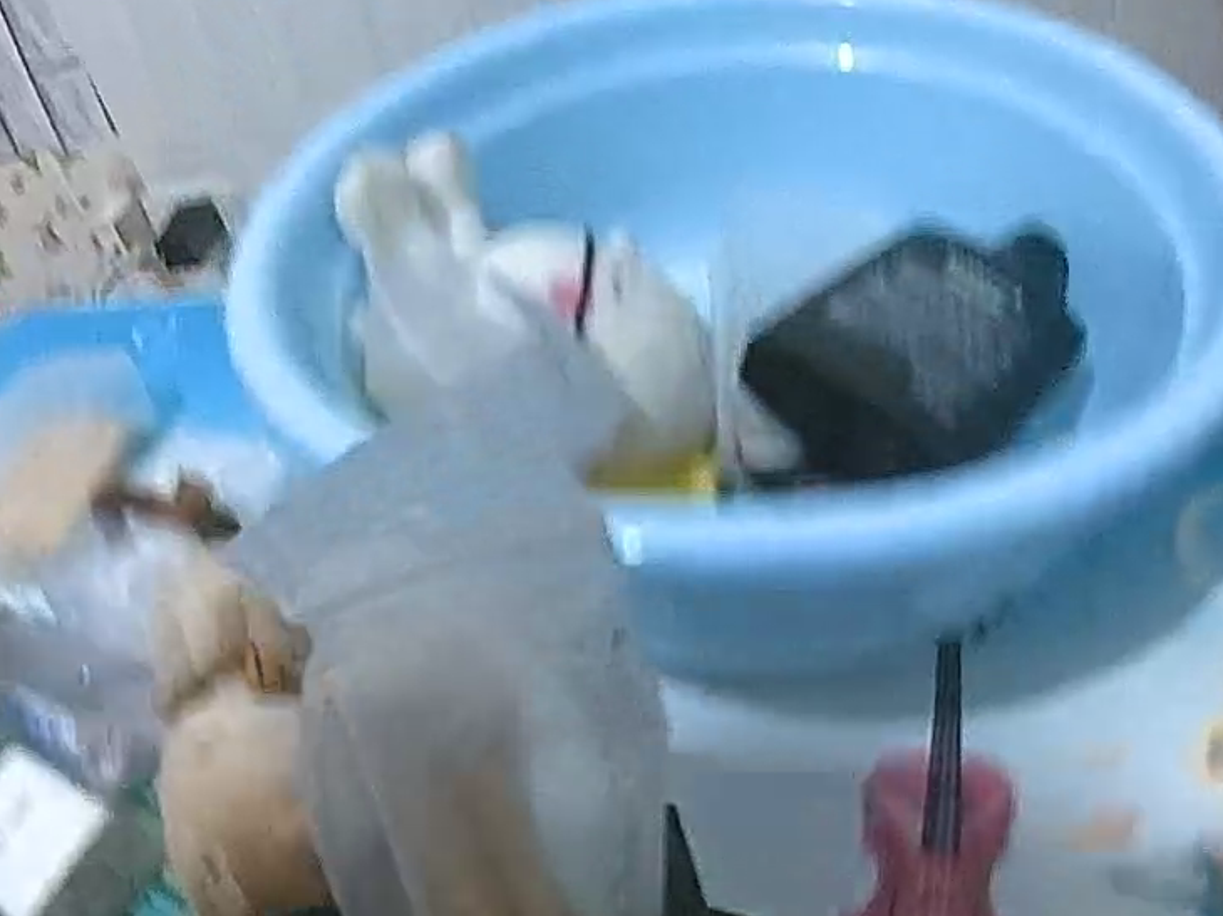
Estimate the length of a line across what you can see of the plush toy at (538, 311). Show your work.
Actual span ~ 10.1 cm
Opposite edges: (359, 257), (712, 364)
Span in the image = sqrt((712 - 359)**2 + (364 - 257)**2) = 369 px
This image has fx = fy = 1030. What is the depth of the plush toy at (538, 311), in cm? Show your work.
Distance from the camera = focal length * actual span / span in the image = 1030 * 10.1 / 369 = 28.2 cm
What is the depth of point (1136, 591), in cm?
23.4
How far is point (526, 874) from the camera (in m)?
0.08
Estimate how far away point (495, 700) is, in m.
0.09
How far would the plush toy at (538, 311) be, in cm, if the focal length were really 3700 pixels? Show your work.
Distance from the camera = focal length * actual span / span in the image = 3700 * 10.1 / 369 = 101.3 cm
